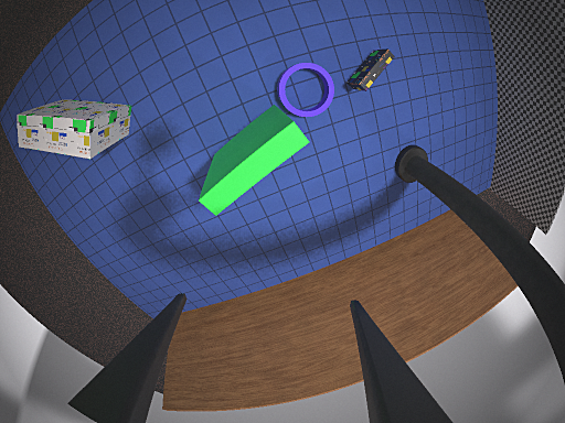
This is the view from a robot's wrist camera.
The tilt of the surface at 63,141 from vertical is 90°.
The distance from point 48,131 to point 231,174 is 30.1 centimetres.
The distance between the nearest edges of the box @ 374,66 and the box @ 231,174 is 13.3 centimetres.
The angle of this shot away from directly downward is 34°.
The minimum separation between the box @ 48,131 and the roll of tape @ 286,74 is 26.6 centimetres.
